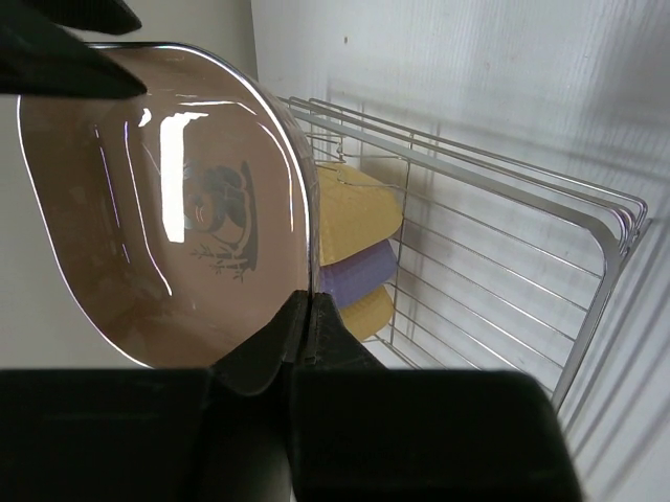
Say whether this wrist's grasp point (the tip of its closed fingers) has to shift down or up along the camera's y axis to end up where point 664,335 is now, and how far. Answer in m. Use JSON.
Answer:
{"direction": "down", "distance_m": 0.038}

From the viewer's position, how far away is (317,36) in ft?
1.561

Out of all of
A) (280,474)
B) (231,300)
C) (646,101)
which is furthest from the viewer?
(646,101)

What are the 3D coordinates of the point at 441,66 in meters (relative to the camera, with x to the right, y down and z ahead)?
(0.099, -0.164, 0.354)

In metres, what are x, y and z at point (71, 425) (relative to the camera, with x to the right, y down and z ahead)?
(-0.020, 0.013, 0.032)

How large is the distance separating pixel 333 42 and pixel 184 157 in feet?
1.137

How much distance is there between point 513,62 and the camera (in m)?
0.301

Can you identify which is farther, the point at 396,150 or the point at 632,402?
the point at 396,150

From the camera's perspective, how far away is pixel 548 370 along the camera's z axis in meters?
0.367

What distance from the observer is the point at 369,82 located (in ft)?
1.420

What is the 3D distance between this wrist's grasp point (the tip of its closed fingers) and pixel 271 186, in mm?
49

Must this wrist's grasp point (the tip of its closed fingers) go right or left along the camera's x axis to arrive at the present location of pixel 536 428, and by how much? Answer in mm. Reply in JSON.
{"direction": "right", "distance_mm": 22}

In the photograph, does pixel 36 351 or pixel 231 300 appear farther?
pixel 36 351

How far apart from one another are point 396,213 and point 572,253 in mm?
153

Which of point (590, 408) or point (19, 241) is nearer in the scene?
point (590, 408)

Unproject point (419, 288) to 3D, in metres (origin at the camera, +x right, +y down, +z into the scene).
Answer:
(0.106, 0.038, 0.475)

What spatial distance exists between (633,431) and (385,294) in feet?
0.808

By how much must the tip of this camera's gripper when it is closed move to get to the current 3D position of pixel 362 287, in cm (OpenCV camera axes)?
(4.1, 1.5, 25.9)

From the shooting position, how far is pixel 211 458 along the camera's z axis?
0.130 ft

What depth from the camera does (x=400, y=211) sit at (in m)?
0.408

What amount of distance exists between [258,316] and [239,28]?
1.795 ft

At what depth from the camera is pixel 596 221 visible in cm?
29.0

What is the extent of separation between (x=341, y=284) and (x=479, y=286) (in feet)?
0.442

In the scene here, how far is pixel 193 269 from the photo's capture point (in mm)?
203

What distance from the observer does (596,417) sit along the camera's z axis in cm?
34.2

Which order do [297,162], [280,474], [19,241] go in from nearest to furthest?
1. [280,474]
2. [297,162]
3. [19,241]

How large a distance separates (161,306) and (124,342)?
0.080ft
